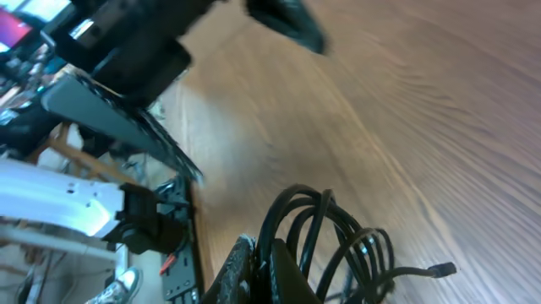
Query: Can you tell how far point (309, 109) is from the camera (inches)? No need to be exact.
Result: 21 inches from the camera.
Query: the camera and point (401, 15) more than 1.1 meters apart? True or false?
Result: False
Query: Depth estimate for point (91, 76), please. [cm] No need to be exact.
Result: Roughly 16 centimeters from the viewpoint.
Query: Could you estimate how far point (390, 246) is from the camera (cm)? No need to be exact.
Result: 35 centimeters or so.
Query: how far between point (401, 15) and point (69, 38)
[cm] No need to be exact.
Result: Approximately 59 centimeters.
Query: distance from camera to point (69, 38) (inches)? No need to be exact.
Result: Approximately 5 inches.
